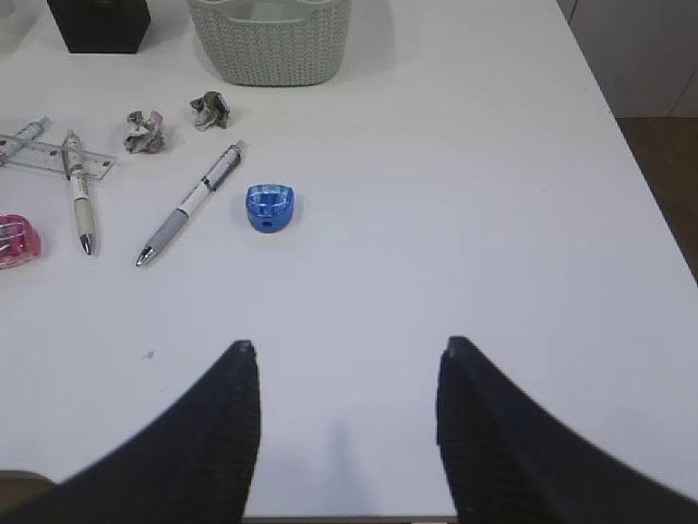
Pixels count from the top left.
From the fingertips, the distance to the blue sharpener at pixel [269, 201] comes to 31.7 centimetres.
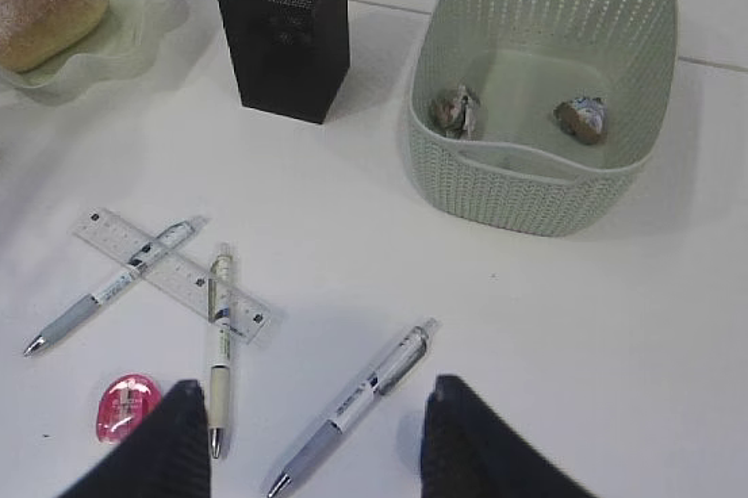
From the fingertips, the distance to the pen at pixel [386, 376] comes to 29.4 centimetres.
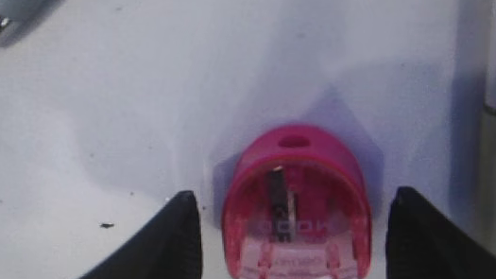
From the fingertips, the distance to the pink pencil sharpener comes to 0.9 centimetres.
